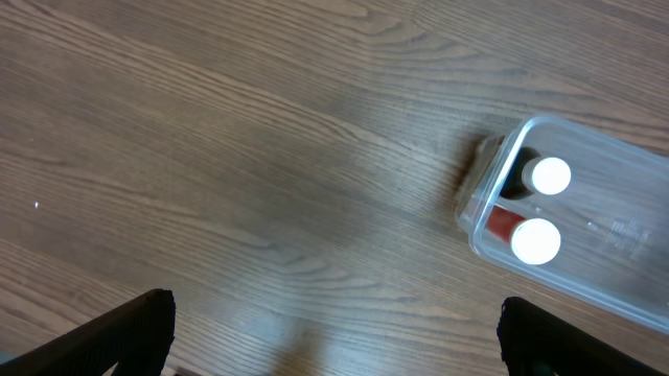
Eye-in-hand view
Q1. Please estimate how far the container near x=607, y=267 lies ahead of the gripper tips along its pointing axis. Measure in centimeters. Reply in plain English.
A1. For the fingertips to be even with the container near x=607, y=267, the arm must advance 23.6 cm.

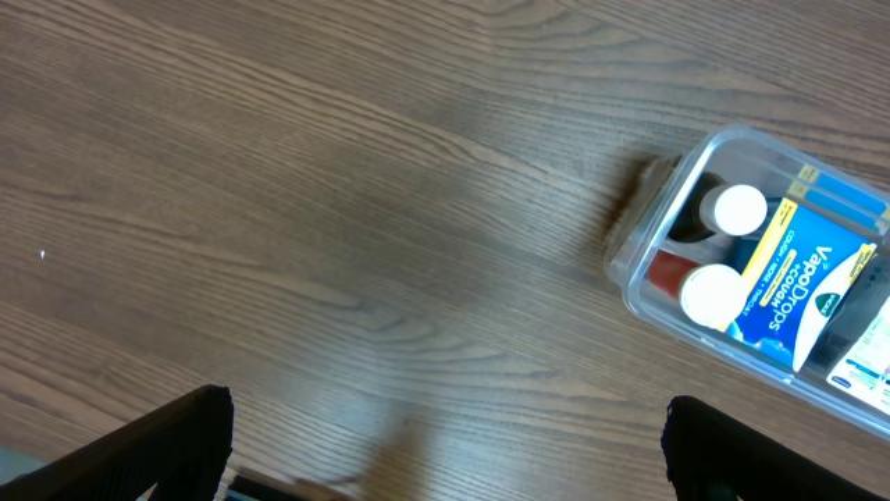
Q2. Please estimate how far the container near x=743, y=157 lies ahead of the gripper tips along its pointing axis. Measure in centimeters. Reply in plain English.
A2. For the fingertips to be even with the container near x=743, y=157, the arm must advance 21.9 cm.

